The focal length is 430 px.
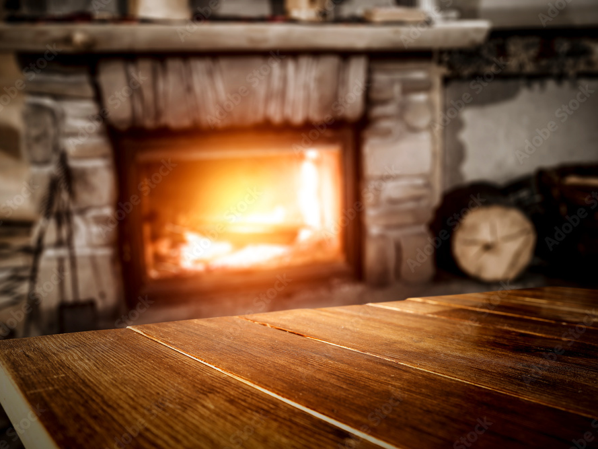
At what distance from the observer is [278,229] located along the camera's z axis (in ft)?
9.79

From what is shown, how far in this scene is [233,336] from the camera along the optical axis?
2.49 ft

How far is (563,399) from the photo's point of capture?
556 millimetres

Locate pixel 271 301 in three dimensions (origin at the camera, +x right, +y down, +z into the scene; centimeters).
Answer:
(-17, 46, 258)

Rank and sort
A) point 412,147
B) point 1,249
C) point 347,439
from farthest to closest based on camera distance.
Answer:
point 1,249
point 412,147
point 347,439

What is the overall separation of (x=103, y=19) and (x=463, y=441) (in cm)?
231

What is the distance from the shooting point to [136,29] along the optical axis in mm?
2043

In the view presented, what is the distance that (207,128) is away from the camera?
237 centimetres

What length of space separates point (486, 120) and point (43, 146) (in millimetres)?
2828

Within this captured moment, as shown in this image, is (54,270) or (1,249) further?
(1,249)

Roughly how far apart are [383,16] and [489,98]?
118 centimetres

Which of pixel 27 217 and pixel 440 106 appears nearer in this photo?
pixel 440 106

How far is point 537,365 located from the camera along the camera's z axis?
0.66 metres

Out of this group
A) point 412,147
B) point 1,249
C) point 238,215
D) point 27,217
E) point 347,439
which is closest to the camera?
point 347,439

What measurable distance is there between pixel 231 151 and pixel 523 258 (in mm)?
1929

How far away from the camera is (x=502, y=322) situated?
88 cm

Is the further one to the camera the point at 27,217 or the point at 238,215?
the point at 27,217

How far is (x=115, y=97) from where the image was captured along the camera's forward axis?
215 cm

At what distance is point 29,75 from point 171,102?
0.69 metres

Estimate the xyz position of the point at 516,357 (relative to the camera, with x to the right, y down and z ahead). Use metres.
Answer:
(0.34, 0.21, 0.69)

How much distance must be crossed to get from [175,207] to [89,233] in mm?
796

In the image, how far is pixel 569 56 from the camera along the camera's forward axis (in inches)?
121

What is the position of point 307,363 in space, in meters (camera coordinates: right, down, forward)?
(0.01, 0.21, 0.64)
